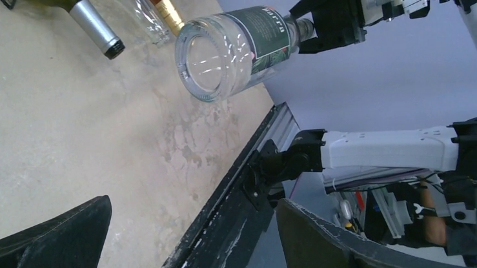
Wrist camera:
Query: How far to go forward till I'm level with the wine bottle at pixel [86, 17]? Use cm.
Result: Approximately 26.4 cm
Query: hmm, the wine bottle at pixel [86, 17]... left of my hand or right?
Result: Left
